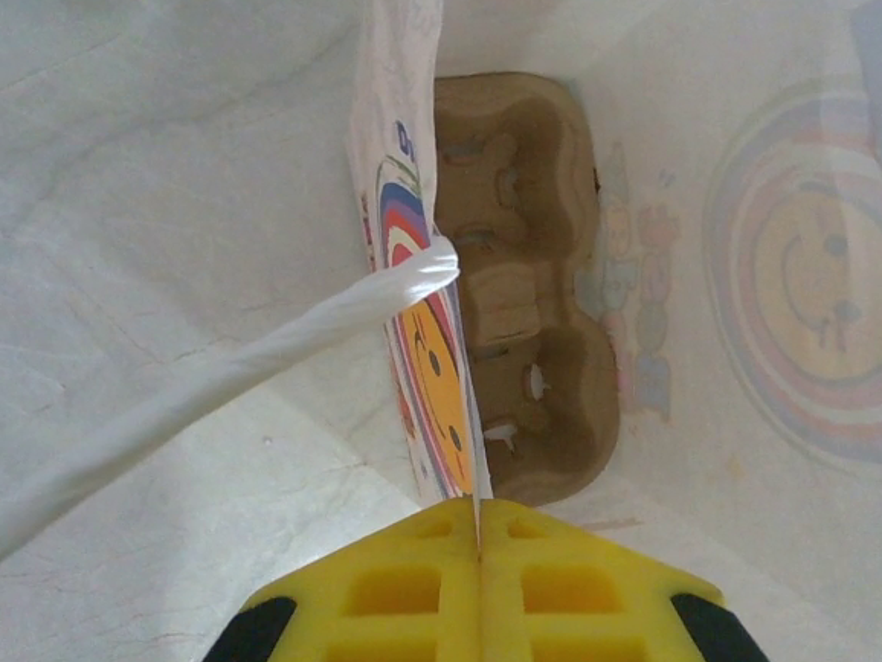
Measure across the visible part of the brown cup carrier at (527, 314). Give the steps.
Physical size: about 18.6 cm
Endpoints: (501, 76), (549, 500)
Size in the image = sqrt((549 - 501)^2 + (500 - 76)^2) = 427 px
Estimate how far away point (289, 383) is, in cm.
32.5
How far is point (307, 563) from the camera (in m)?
0.327
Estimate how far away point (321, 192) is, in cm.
32.8
